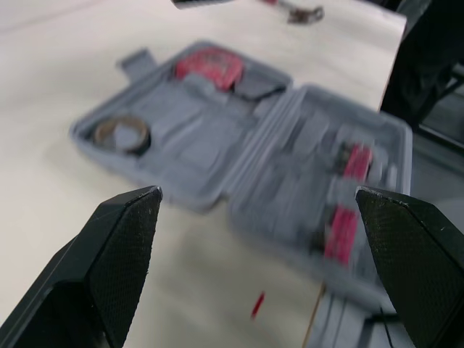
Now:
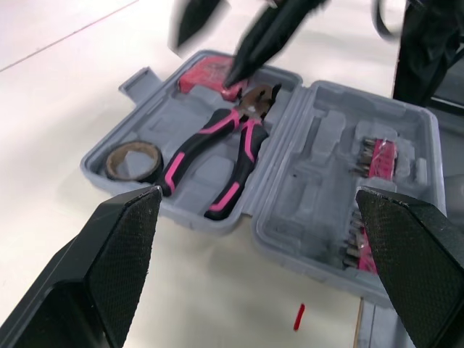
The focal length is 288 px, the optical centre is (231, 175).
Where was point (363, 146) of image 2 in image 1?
[342, 149]
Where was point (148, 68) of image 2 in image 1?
[146, 49]
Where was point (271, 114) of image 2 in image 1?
[260, 108]
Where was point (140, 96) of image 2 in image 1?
[135, 74]
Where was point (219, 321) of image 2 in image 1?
[187, 290]
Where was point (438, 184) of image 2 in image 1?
[405, 189]
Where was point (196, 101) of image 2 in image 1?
[189, 88]
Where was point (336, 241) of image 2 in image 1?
[306, 230]
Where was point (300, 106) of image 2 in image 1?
[288, 105]
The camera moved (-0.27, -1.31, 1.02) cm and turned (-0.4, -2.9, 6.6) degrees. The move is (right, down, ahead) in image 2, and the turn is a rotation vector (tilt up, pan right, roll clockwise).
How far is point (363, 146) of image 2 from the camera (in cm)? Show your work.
In image 1: (342, 149)
Lens distortion: small
Corrected for the turn = (342, 149) rotated by (0.4, 2.9, -6.6) degrees = (355, 133)
Shift in y = 133 − 146 = -13 px
Pixels from centre = 133 − 175 = -42 px
Depth = (focal length × move down − pixels from centre × move ahead) / shift = (288 × (-1.31) − (-42) × 1.02) / (-13) = (-377.28 − (-42.84)) / (-13) = -334.44 / (-13) = 25.7 cm
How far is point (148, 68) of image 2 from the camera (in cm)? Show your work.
In image 1: (146, 49)
Lens distortion: small
Corrected for the turn = (146, 49) rotated by (0.4, 2.9, -6.6) degrees = (148, 58)
Shift in y = 58 − 68 = -10 px
Pixels from centre = 58 − 175 = -117 px
Depth = (focal length × move down − pixels from centre × move ahead) / shift = (288 × (-1.31) − (-117) × 1.02) / (-10) = (-377.28 − (-119.34)) / (-10) = -257.94 / (-10) = 25.8 cm
